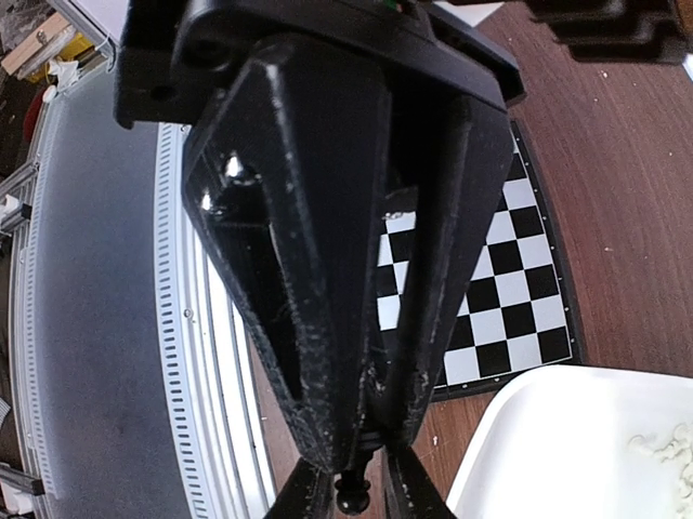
### Pick the nearer of the spot at pixel x=162, y=420 and the spot at pixel x=332, y=82.
The spot at pixel x=332, y=82

### Which is farther away in this picture, the spot at pixel x=539, y=129 or the spot at pixel x=43, y=289?
The spot at pixel x=43, y=289

### How much distance lies between the spot at pixel x=205, y=443 and the spot at pixel x=332, y=82, point to point?
Approximately 441 mm

### Report the depth value at the spot at pixel x=572, y=94.
Approximately 378 mm

